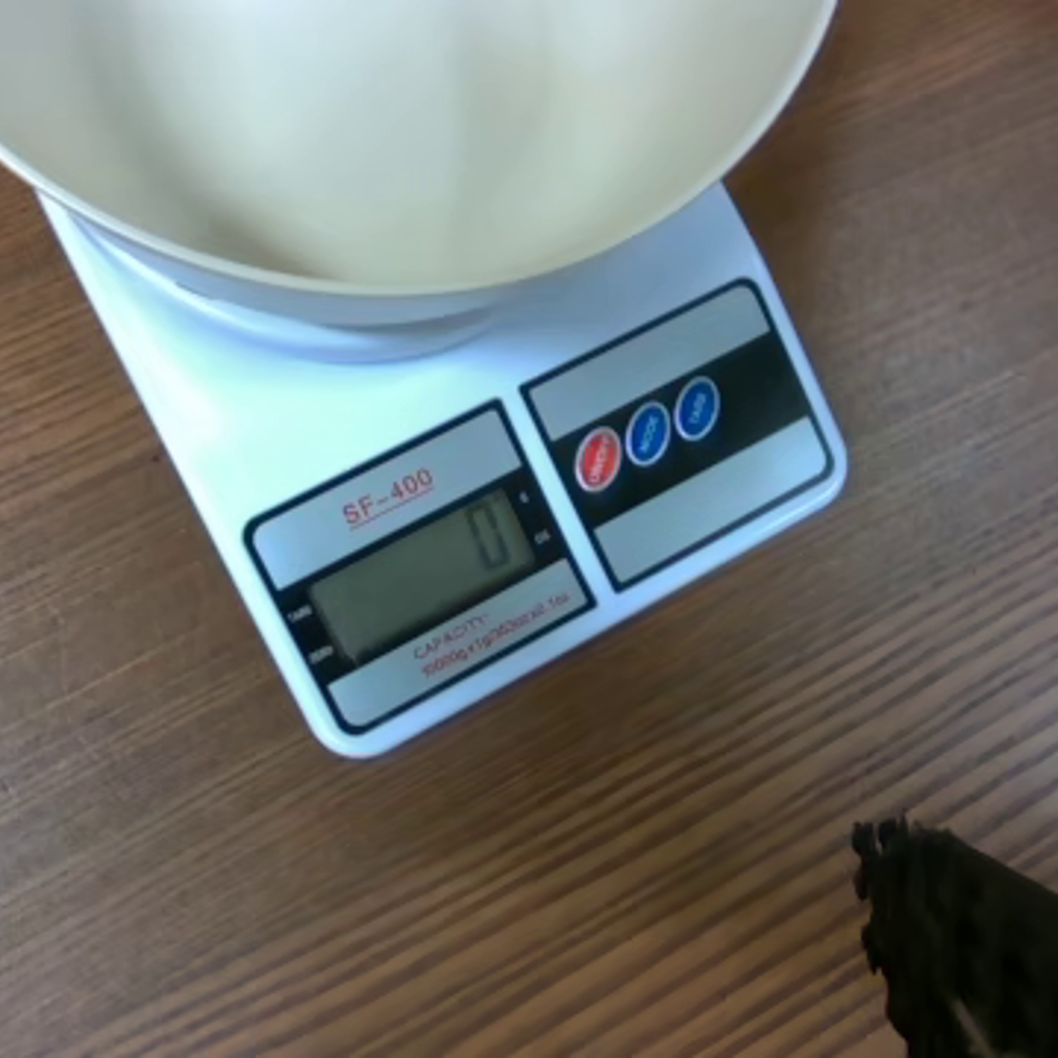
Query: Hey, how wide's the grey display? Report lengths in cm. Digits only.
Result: 2.0
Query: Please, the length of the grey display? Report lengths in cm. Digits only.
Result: 5.1
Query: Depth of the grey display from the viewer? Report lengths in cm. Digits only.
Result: 22.2
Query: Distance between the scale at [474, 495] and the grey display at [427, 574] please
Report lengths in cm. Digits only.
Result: 2.2
